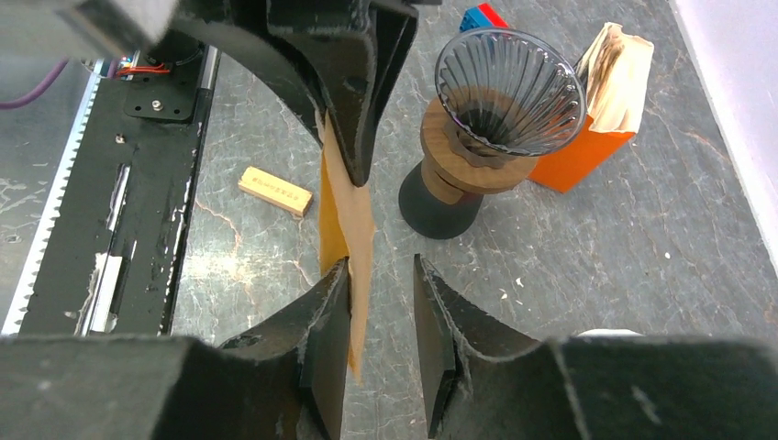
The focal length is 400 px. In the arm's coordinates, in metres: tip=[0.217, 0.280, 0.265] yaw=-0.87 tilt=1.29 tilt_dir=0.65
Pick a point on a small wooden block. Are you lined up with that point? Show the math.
Small wooden block: at (263, 185)
Going straight down, the gripper lands at: (338, 340)
Gap right in the image ≈ -0.087 m
Gap up in the image ≈ 0.154 m
Image right, in the arm's axes = (cos(yaw), sin(yaw)) = (cos(-0.87), sin(-0.87)) = (0.645, -0.764)
Image up, in the arm's axes = (-sin(yaw), cos(yaw)) = (0.764, 0.645)
Move = gap right × image right + gap up × image up = -0.087 × (0.645, -0.764) + 0.154 × (0.764, 0.645) = (0.062, 0.166) m
New position = tip + move = (0.217, 0.280) + (0.062, 0.166) = (0.279, 0.446) m
Distance to move = √(0.062² + 0.166²) = 0.177 m
Lined up (within 0.02 m)? 0.177 ≥ 0.02, so no
